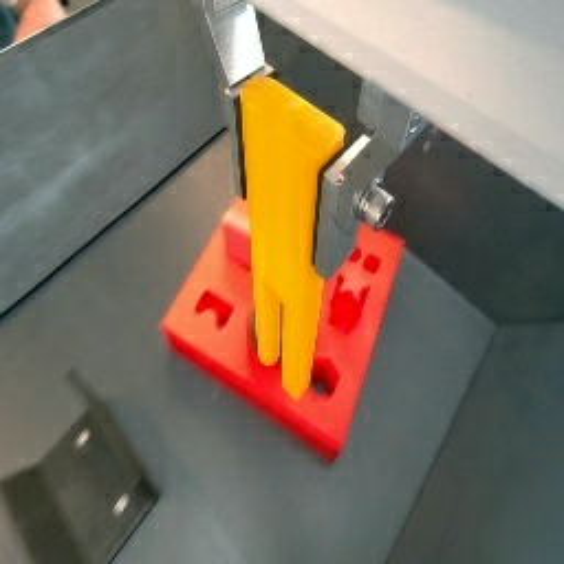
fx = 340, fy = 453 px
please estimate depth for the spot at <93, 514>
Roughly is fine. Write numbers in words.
Thirty-six centimetres
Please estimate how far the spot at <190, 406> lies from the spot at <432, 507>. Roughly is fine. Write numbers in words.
Twenty-eight centimetres
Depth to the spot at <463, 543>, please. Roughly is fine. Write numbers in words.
Thirty-two centimetres
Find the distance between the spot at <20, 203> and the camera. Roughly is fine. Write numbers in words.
Forty-six centimetres
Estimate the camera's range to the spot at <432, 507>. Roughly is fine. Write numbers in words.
Thirty-six centimetres
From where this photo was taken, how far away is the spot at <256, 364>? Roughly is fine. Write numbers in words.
Thirty-nine centimetres
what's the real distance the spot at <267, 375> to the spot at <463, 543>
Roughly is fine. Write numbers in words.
Twenty-two centimetres
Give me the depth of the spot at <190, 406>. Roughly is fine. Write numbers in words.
Forty-two centimetres
